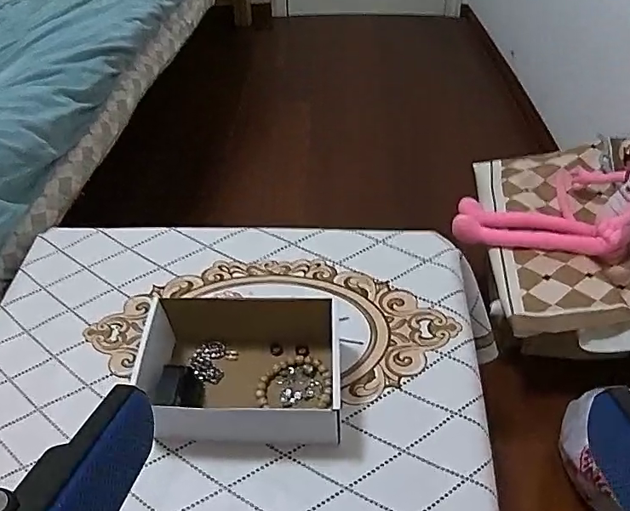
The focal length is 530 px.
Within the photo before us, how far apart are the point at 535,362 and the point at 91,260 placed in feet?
2.785

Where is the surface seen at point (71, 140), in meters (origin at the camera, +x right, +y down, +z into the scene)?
(-0.412, -0.188, 0.803)

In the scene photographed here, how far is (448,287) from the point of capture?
583 mm

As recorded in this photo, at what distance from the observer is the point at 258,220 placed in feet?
4.458

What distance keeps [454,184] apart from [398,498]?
3.775 feet

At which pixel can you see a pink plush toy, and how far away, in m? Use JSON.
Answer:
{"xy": [587, 207], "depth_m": 0.983}

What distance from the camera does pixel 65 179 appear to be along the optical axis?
2.598 feet

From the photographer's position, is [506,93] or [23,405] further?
[506,93]

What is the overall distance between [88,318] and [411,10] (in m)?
2.327

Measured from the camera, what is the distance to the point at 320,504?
0.417 m

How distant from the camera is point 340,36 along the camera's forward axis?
2227 millimetres

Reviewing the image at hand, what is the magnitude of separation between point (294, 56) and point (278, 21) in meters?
0.458

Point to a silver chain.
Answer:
(208, 362)

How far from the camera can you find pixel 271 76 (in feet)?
6.382

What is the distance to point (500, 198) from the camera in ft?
3.386

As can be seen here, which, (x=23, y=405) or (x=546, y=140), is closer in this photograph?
(x=23, y=405)

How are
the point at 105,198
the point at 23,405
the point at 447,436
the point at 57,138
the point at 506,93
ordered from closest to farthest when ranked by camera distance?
1. the point at 447,436
2. the point at 23,405
3. the point at 57,138
4. the point at 105,198
5. the point at 506,93

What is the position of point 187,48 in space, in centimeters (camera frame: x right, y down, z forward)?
(-59.2, -92.9, 220.4)

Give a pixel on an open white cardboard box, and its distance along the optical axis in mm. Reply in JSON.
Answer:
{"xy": [246, 424], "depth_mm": 430}

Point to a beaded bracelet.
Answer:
(294,386)

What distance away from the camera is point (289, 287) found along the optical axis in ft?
1.953
